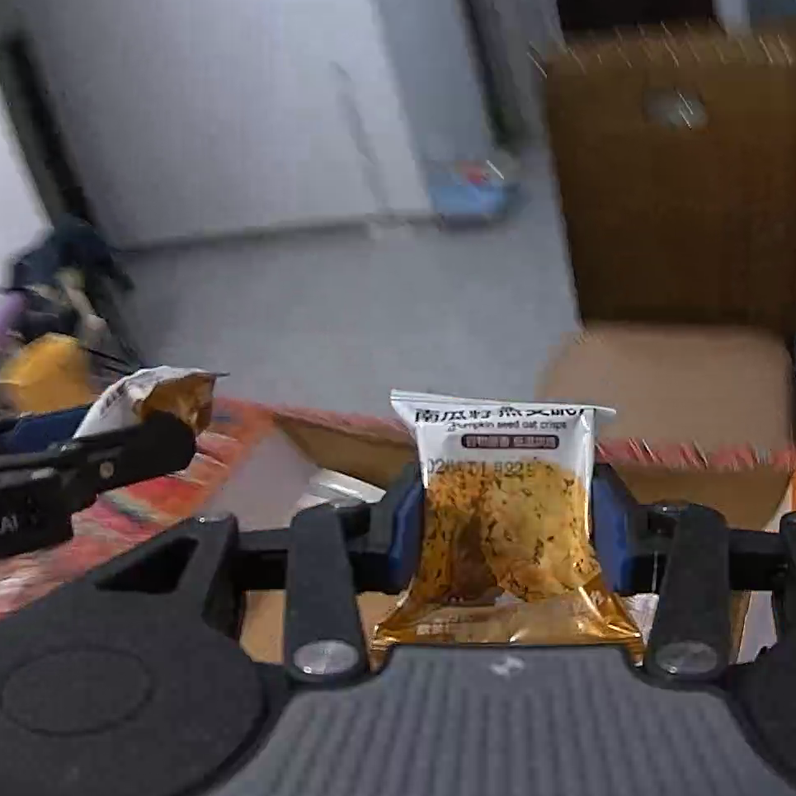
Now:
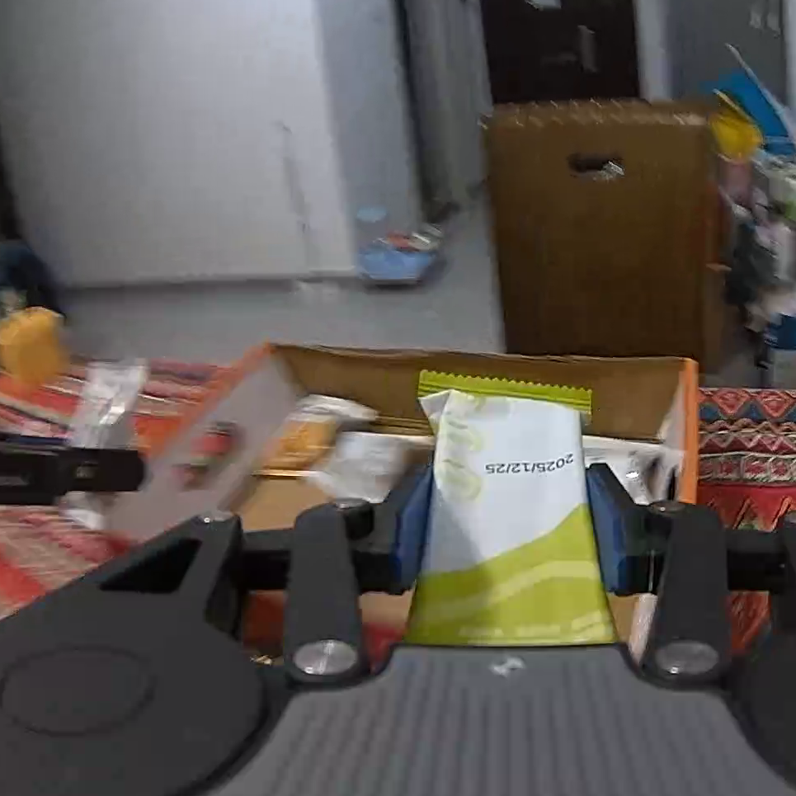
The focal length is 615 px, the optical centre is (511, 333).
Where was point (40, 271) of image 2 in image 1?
[98, 244]
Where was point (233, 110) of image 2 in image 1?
[285, 58]
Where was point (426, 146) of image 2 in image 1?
[494, 74]
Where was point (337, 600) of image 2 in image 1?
on the gripper
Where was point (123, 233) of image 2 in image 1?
[186, 190]
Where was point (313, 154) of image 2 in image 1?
[373, 95]
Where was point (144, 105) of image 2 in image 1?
[193, 62]
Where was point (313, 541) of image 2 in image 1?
on the gripper
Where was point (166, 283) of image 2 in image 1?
[235, 236]
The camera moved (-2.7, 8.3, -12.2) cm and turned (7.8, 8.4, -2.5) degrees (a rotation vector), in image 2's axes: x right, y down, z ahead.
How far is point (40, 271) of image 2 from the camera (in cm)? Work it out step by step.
Match in image 1: (98, 244)
Lens distortion: too large to triangulate
Depth by eye ≈ 192.4 cm
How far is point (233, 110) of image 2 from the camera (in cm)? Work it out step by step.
Match in image 1: (285, 58)
Lens distortion: too large to triangulate
Depth by eye ≈ 259.8 cm
